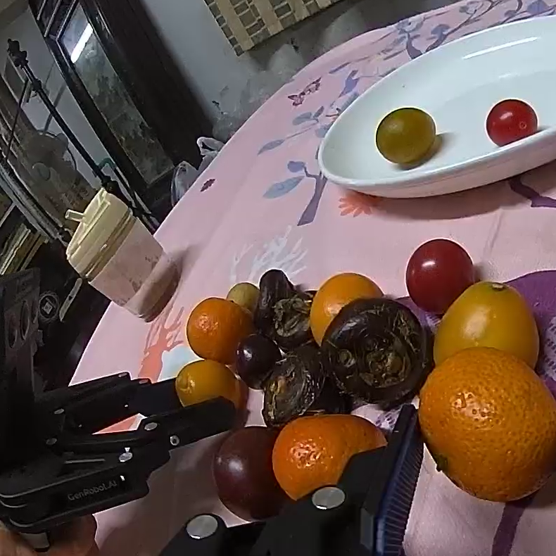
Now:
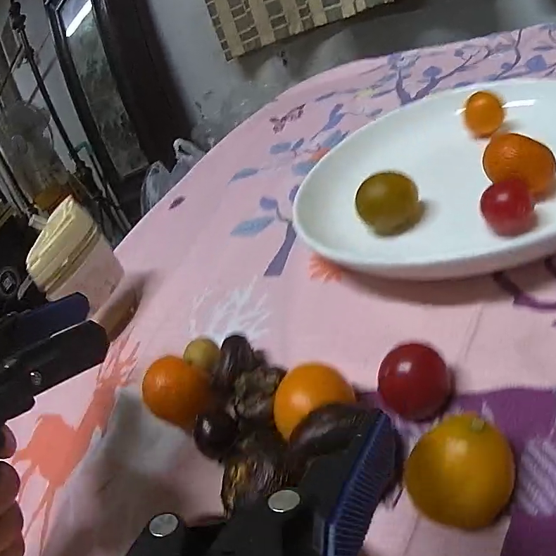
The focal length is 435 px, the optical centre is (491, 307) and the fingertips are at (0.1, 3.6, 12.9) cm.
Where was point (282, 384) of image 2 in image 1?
[316, 298]
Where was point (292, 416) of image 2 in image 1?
[326, 320]
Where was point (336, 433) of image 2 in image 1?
[365, 323]
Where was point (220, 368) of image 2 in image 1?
[260, 302]
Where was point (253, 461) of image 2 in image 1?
[292, 371]
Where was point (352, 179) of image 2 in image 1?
[371, 122]
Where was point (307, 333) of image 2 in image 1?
[341, 260]
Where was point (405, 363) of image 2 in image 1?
[431, 259]
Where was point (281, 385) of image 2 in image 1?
[316, 299]
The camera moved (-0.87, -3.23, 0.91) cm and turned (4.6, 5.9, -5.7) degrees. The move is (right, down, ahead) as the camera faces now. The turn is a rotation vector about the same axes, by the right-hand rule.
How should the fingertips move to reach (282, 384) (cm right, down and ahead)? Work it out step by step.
In image 1: (316, 298)
Lens distortion: too large to triangulate
Depth by eye ≈ 16.8 cm
Right of the camera ≈ -8.9 cm
Down from the camera ≈ 3.3 cm
Offset = (right, down, depth) - fingertips = (-8.9, 3.3, 16.8) - (0.1, 3.6, 12.9) = (-9.0, -0.3, 3.9) cm
Would the fingertips close on that exact spot? no
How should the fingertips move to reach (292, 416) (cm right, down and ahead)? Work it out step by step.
In image 1: (326, 320)
Lens distortion: too large to triangulate
Depth by eye ≈ 15.8 cm
Right of the camera ≈ -8.0 cm
Down from the camera ≈ 4.4 cm
Offset = (right, down, depth) - fingertips = (-8.0, 4.4, 15.8) - (0.1, 3.6, 12.9) = (-8.1, 0.8, 2.9) cm
Would the fingertips close on that exact spot? no
